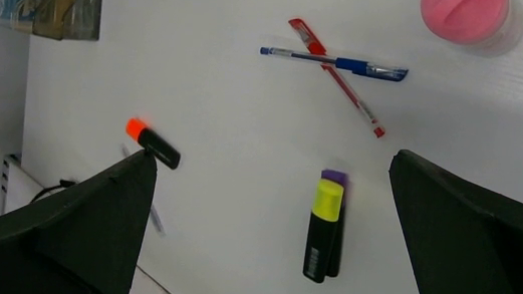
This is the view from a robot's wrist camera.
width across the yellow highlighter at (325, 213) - 2.5 centimeters
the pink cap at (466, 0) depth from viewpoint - 20.0 centimeters
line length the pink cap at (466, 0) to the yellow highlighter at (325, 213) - 23.1 centimeters
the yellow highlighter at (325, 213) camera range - 36.3 centimeters
